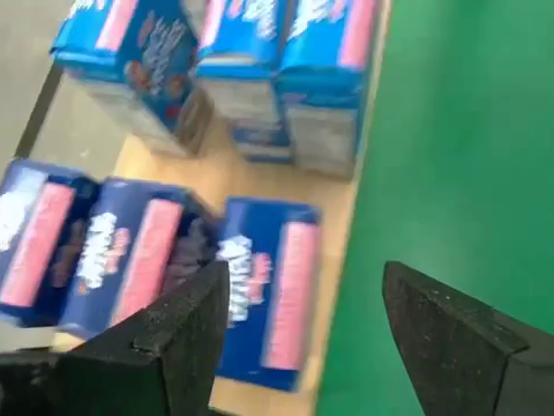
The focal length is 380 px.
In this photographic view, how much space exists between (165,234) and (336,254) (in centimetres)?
14.1

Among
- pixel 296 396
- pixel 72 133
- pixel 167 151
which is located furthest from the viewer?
pixel 72 133

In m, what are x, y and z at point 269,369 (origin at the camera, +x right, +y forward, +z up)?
(-0.003, 0.133, -0.058)

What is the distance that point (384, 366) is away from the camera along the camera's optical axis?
1.216ft

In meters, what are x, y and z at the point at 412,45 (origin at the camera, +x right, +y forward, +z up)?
(0.168, 0.466, 0.202)

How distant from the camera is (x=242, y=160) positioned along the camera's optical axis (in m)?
0.293

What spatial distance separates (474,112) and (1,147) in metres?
1.726

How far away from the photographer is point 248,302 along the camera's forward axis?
0.138 meters

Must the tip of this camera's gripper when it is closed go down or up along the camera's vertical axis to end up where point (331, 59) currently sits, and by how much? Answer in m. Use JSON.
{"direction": "up", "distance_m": 0.084}

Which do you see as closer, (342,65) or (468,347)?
(468,347)

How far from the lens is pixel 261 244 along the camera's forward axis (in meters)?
0.143

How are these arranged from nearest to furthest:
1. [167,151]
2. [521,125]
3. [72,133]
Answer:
[167,151] < [521,125] < [72,133]

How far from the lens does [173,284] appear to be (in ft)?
0.528

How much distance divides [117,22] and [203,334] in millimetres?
177

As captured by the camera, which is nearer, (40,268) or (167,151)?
(40,268)

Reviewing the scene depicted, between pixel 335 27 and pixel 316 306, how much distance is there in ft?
0.563

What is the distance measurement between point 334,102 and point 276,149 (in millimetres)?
81

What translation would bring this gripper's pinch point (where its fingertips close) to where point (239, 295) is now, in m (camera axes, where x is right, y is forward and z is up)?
(-0.023, 0.030, -0.012)

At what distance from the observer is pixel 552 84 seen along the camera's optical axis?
42.7cm

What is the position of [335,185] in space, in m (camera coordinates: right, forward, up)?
(0.043, 0.277, 0.017)

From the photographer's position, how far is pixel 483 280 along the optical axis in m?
0.379

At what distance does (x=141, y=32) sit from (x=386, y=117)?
0.316 meters

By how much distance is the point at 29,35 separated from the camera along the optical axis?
5.351 ft

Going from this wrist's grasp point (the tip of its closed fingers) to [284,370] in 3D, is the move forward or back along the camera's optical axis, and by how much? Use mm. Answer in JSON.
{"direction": "forward", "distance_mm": 24}

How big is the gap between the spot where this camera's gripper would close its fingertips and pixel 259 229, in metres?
0.041

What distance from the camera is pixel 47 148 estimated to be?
57.52 inches

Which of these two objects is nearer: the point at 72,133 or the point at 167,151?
the point at 167,151
